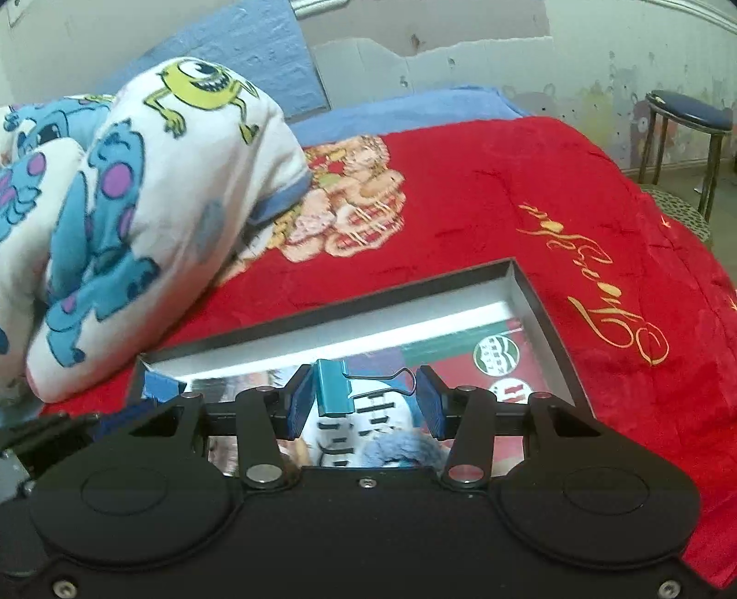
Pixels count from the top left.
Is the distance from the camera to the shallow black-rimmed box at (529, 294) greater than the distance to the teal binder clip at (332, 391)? yes
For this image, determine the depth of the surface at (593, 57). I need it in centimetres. approximately 72.7 cm
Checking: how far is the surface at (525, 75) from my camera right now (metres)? approximately 0.803 m
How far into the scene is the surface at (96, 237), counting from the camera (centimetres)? approximately 24.2 cm
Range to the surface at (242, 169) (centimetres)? approximately 34.9 cm
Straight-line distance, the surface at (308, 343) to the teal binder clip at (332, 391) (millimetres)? approximately 119 mm
